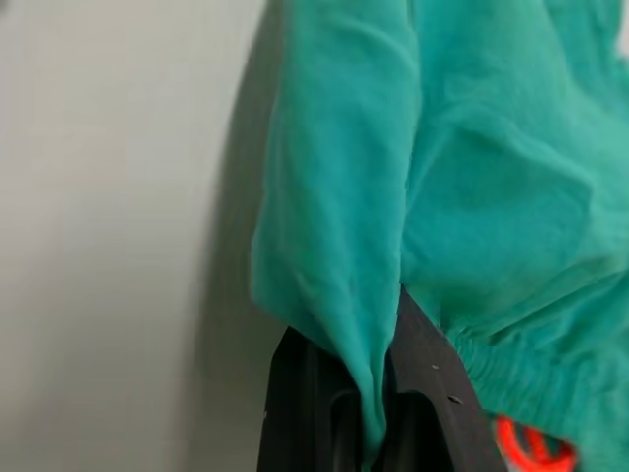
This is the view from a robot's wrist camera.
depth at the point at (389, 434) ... 6.1cm
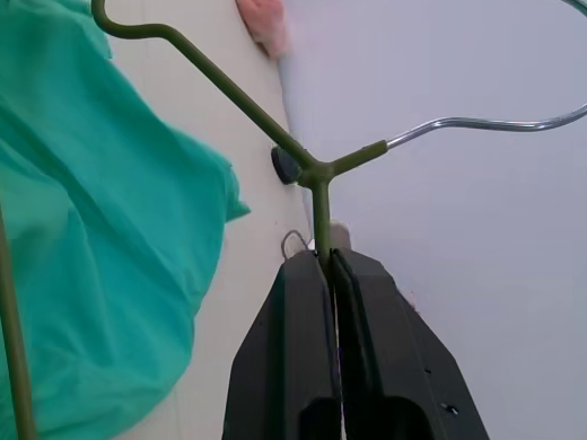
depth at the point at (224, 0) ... 69.6cm
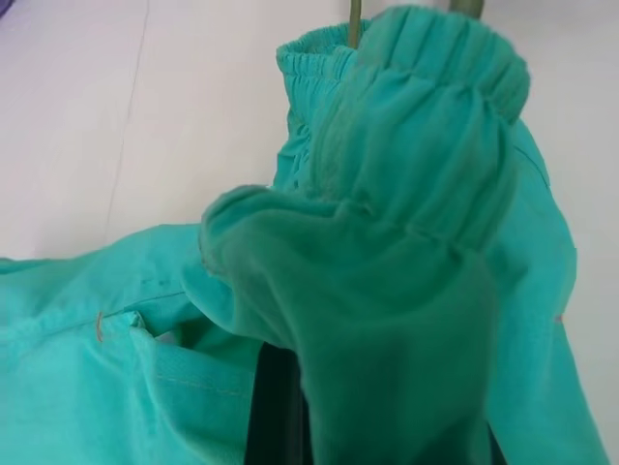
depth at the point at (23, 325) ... 14.8cm
